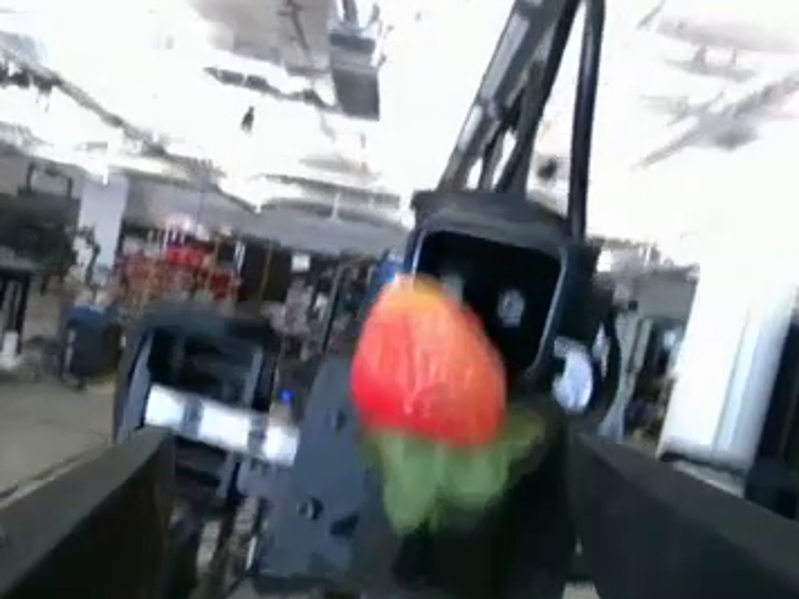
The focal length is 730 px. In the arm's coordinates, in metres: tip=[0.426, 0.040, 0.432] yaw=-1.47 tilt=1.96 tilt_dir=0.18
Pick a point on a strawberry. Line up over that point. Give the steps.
Strawberry: pixel (429, 369)
Spot straight below the gripper: (376, 478)
Error right in the image ~ 0.004 m
Error up in the image ~ -0.008 m, after correcting for the viewing angle (in raw pixels, the point is above the landing spot)
Image right, in the arm's axes = (cos(yaw), sin(yaw)) = (cos(-1.47), sin(-1.47)) = (0.101, -0.995)
Image up, in the arm's axes = (-sin(yaw), cos(yaw)) = (0.995, 0.101)
Move = error right * image right + error up * image up = 0.004 * (0.101, -0.995) + (-0.008) * (0.995, 0.101) = (-0.008, -0.005) m
Goal = tip + move = (0.426, 0.040) + (-0.008, -0.005) = (0.418, 0.035) m
Length of the move = sqrt((-0.008)**2 + (-0.005)**2) = 0.009 m
Already lined up (within 0.02 m)? 0.009 < 0.02, so yes
